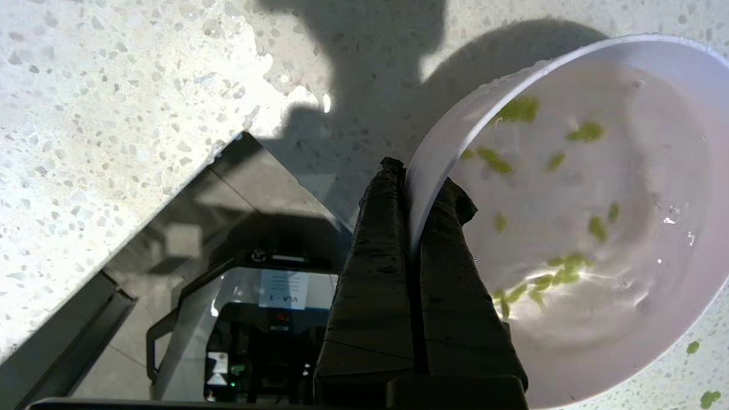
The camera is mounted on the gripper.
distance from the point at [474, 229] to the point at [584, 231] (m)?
0.049 metres
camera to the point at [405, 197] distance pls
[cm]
12.8 centimetres
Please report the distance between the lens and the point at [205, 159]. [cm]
15.1 centimetres
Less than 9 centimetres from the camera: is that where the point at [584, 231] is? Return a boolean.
False
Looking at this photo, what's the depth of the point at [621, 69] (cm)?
14.0 centimetres
